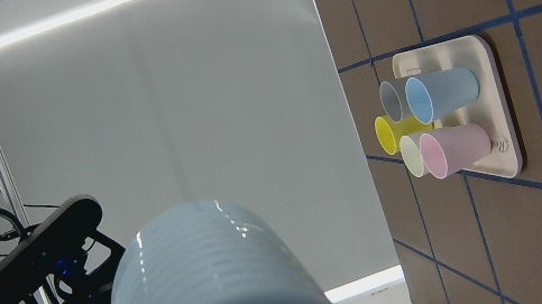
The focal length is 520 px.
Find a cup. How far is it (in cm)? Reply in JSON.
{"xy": [450, 149], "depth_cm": 79.6}
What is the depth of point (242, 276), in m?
0.133
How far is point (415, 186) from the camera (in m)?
1.144
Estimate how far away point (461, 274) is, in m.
1.071
